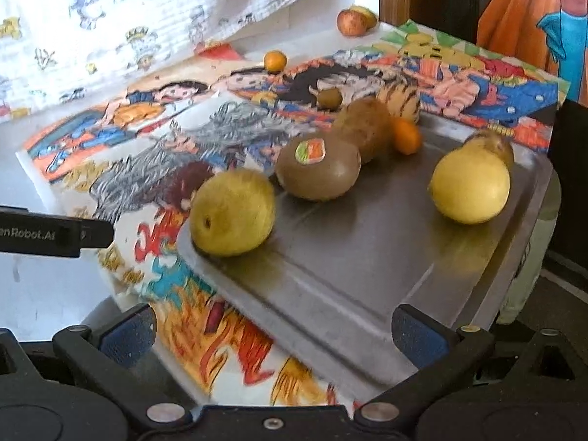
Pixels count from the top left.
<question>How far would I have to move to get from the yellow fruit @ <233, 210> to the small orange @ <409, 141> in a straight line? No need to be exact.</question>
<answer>18 centimeters</answer>
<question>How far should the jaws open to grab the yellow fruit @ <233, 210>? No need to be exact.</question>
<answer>5 centimeters</answer>
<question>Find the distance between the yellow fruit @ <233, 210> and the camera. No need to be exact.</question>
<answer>21 centimeters</answer>
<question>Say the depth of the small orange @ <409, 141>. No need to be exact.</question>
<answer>30 centimeters</answer>
